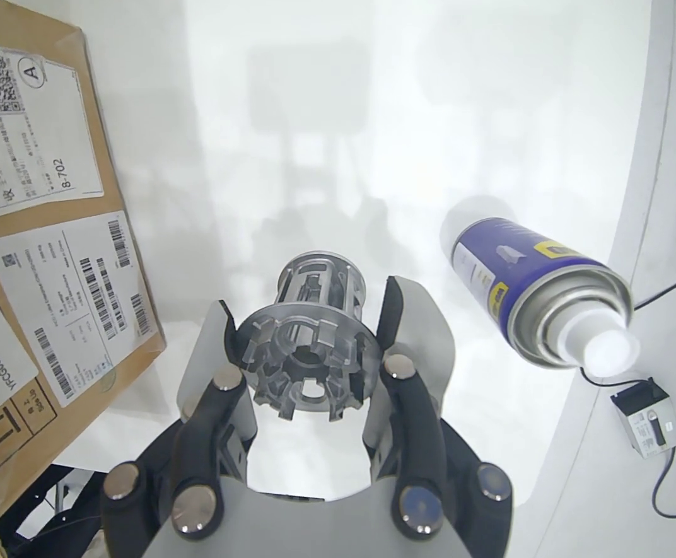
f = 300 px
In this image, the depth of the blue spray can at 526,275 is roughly 0.12 m.
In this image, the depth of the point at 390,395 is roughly 0.08 m.
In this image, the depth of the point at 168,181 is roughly 0.20 m.
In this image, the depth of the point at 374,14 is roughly 0.16 m.
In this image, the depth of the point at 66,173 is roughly 0.17 m.
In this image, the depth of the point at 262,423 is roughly 0.28 m.
